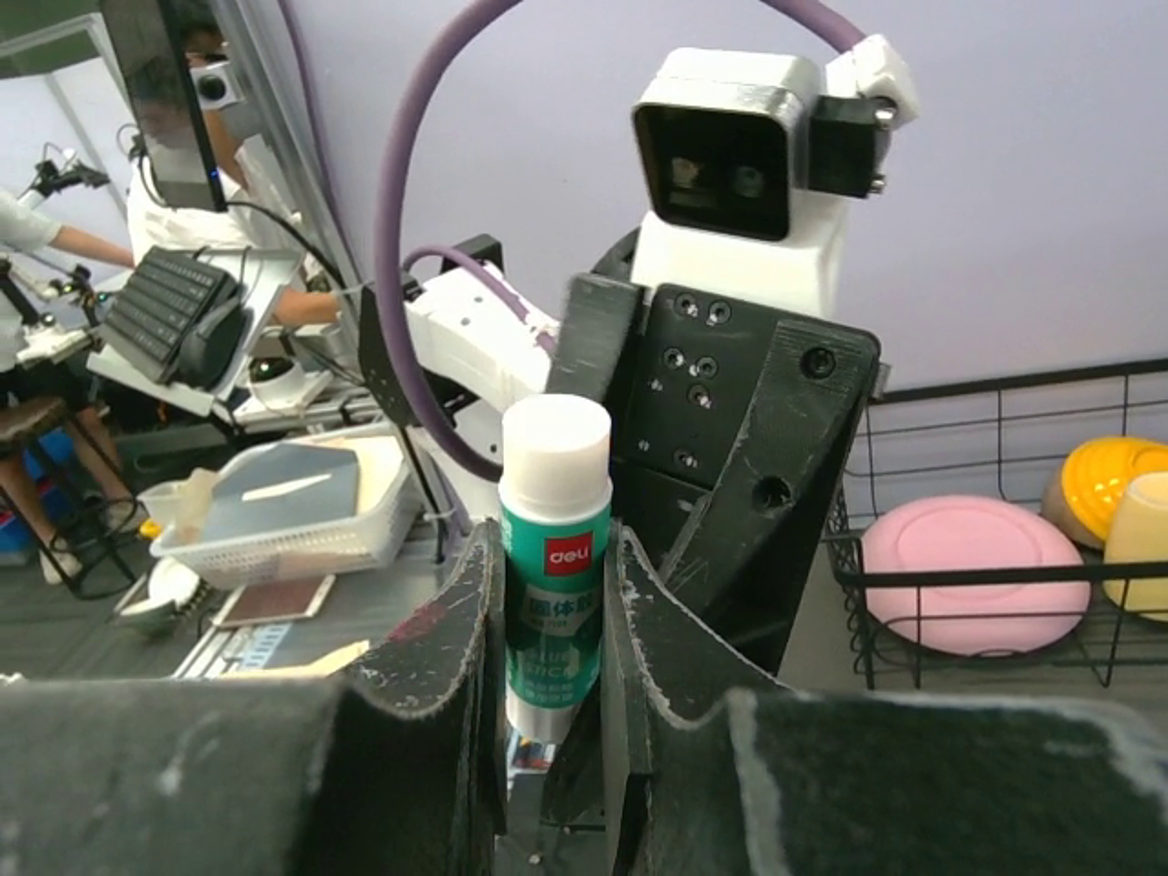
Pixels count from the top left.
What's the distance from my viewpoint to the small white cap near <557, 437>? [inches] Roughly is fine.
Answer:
4in
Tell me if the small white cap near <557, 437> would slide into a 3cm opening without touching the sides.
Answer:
Yes
